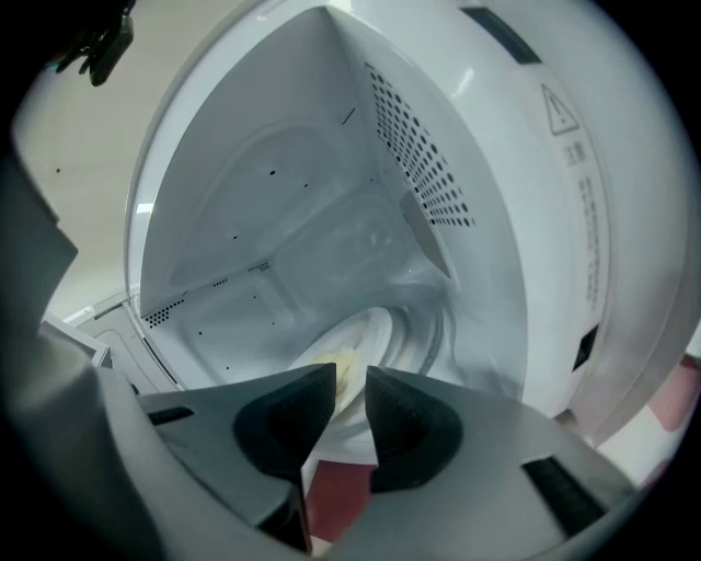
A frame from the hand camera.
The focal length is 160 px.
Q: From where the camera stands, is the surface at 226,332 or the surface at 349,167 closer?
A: surface at 349,167
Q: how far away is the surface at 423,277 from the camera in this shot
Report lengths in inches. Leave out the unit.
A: 9.9
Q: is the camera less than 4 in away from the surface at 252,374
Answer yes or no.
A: No.
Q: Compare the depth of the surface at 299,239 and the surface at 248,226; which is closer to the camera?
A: surface at 248,226
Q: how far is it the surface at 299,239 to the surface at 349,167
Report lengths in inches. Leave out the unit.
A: 6.8
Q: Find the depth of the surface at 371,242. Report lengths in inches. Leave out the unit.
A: 11.1
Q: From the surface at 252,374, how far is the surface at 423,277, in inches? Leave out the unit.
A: 12.2
